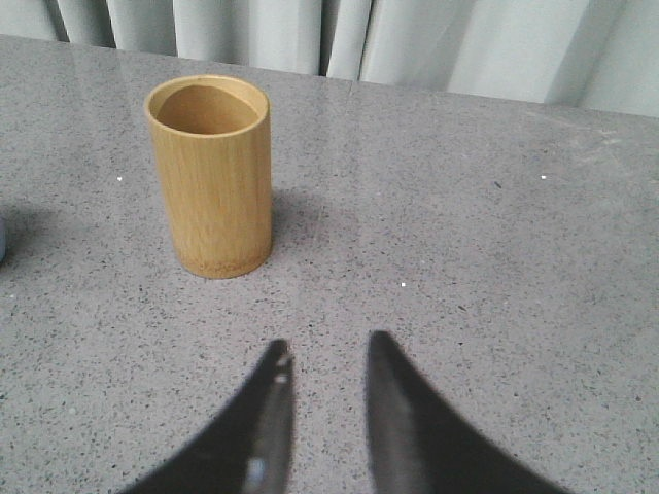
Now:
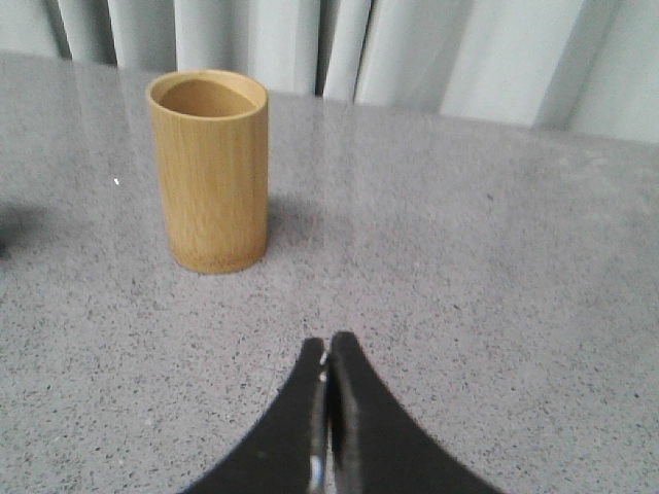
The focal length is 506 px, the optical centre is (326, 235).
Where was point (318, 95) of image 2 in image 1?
[322, 74]
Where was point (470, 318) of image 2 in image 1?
[475, 319]
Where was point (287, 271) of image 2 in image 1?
[293, 273]
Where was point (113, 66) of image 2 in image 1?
[112, 49]
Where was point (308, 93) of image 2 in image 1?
[312, 72]
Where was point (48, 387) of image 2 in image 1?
[63, 403]
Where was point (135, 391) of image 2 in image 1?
[147, 406]
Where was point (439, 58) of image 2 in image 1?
[447, 32]
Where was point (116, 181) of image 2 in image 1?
[120, 179]
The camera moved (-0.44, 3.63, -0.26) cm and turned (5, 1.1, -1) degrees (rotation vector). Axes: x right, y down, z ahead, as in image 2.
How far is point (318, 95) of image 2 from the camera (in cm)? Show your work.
In image 1: (322, 74)
Lens distortion: small
Without the rotation = (322, 74) rotated by (-5, -1.1, 1) degrees = (315, 121)
Disparity in y = 121 - 95 = 26 px
Pixels from centre = 121 - 235 = -114 px
Depth = (focal length × move down - pixels from centre × move ahead) / disparity = (506 × 3.63 - (-114) × (-0.26)) / 26 = (1836.78 - 29.64) / 26 = 1807.14 / 26 = 69.5 cm
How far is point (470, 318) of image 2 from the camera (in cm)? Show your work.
In image 1: (475, 319)
Lens distortion: small
Without the rotation = (475, 319) rotated by (-5, -1.1, 1) degrees = (465, 367)
Disparity in y = 367 - 318 = 49 px
Pixels from centre = 367 - 235 = 132 px
Depth = (focal length × move down - pixels from centre × move ahead) / disparity = (506 × 3.63 - 132 × (-0.26)) / 49 = (1836.78 - (-34.32)) / 49 = 1871.1 / 49 = 38.2 cm
